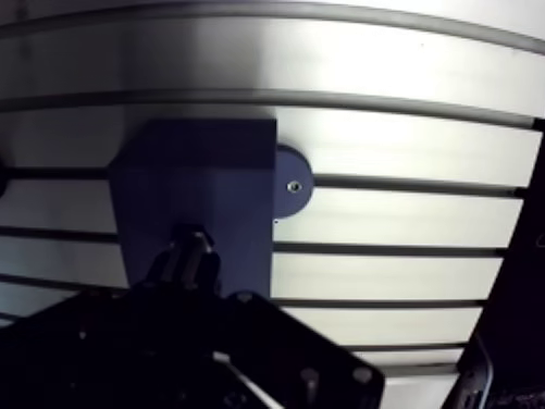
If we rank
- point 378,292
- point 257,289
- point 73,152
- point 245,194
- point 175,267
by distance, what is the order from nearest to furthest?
point 175,267 → point 245,194 → point 257,289 → point 73,152 → point 378,292

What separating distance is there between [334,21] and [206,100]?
8.6 centimetres

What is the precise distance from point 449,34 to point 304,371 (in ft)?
0.651

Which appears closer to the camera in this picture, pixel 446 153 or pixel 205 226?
pixel 205 226

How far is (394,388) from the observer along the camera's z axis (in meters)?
0.336

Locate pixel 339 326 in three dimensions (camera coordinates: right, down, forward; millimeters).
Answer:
(53, 95, 312)

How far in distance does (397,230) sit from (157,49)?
18.7 cm

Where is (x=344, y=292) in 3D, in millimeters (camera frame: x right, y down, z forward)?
(52, 63, 294)

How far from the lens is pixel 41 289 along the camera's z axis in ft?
1.008

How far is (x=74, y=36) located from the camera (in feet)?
0.686

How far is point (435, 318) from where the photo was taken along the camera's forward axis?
1.008ft

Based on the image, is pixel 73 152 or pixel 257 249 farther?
pixel 73 152

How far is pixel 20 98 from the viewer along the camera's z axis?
0.770ft

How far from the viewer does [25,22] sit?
208 millimetres

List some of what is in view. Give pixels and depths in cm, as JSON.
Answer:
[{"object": "screw", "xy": [294, 185], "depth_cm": 24.5}]

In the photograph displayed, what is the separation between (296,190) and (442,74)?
0.361 feet

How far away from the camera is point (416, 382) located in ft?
1.086

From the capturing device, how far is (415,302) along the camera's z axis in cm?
30.5
